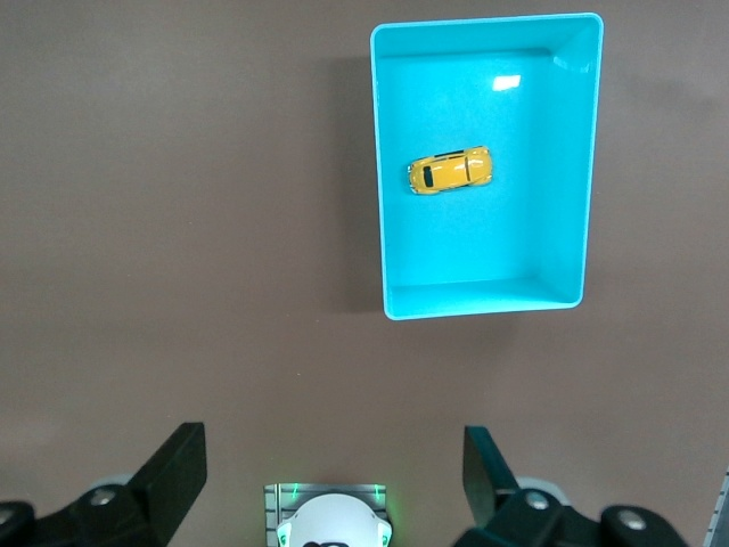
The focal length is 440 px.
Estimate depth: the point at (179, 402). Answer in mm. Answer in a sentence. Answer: Measured from the camera, the point at (179, 402) is 665 millimetres away.
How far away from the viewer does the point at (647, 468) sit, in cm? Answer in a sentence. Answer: Along the camera's viewing axis, the point at (647, 468) is 72.4 centimetres out.
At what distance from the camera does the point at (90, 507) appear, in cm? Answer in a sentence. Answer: Relative to the camera, the point at (90, 507) sits at a depth of 10.1 centimetres.
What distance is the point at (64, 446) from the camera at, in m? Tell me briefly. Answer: The point at (64, 446) is at a depth of 0.678 metres.
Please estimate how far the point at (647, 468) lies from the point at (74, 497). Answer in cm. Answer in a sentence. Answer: The actual distance between the point at (647, 468) and the point at (74, 497) is close to 93.8 centimetres.
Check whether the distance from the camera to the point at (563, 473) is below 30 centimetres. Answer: No
